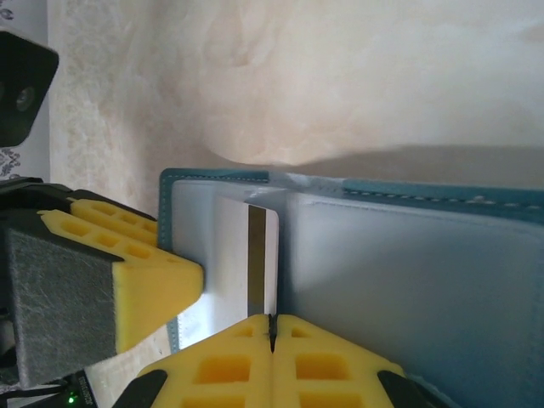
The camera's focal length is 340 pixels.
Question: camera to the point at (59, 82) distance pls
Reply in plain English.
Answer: Looking through the camera, the point at (59, 82) is about 0.415 m away.

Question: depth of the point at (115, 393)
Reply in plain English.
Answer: The point at (115, 393) lies at roughly 0.298 m from the camera.

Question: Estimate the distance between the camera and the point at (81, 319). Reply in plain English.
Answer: Along the camera's viewing axis, the point at (81, 319) is 0.113 m out.

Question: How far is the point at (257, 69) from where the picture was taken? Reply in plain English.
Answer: The point at (257, 69) lies at roughly 0.122 m from the camera.

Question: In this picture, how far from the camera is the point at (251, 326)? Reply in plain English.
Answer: The distance from the camera to the point at (251, 326) is 0.083 m.

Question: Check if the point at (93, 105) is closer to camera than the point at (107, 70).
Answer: No.

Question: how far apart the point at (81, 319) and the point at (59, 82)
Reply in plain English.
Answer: The straight-line distance between the point at (81, 319) and the point at (59, 82) is 0.411 m.

